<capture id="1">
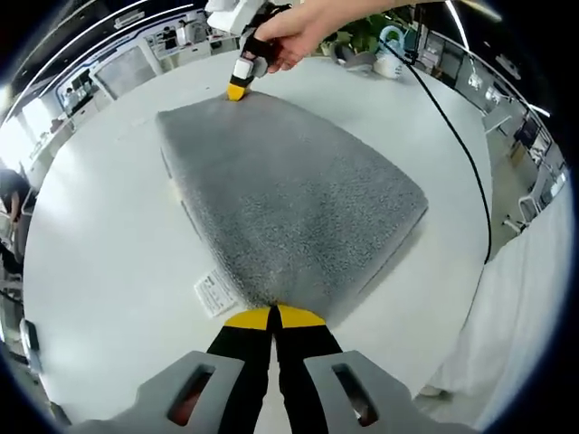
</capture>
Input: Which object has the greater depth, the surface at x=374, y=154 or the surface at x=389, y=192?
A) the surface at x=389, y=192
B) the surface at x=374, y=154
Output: B) the surface at x=374, y=154
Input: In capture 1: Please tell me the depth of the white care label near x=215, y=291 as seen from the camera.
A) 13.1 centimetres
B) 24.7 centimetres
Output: A) 13.1 centimetres
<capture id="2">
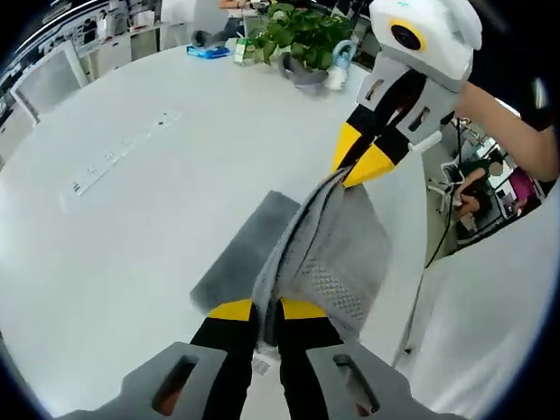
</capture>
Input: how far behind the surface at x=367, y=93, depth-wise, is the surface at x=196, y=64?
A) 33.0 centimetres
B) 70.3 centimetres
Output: A) 33.0 centimetres
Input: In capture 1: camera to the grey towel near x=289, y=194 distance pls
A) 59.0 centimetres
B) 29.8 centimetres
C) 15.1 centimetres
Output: C) 15.1 centimetres
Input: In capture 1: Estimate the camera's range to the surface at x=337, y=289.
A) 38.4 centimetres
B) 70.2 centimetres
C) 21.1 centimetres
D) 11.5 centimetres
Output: D) 11.5 centimetres
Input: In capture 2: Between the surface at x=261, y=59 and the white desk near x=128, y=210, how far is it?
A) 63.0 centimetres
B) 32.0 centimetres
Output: A) 63.0 centimetres
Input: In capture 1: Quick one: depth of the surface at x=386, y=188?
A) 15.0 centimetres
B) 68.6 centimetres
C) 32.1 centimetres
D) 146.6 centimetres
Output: A) 15.0 centimetres
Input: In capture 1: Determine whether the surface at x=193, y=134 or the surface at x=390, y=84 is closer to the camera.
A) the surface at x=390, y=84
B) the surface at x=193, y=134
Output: B) the surface at x=193, y=134
